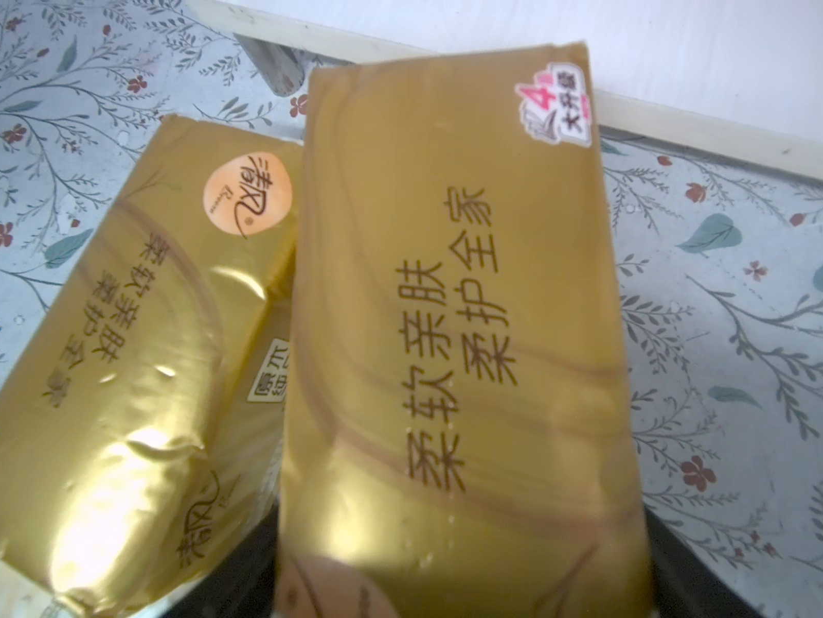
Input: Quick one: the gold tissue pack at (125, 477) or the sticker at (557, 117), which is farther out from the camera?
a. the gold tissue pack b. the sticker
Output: a
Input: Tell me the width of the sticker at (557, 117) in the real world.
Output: 1.8 centimetres.
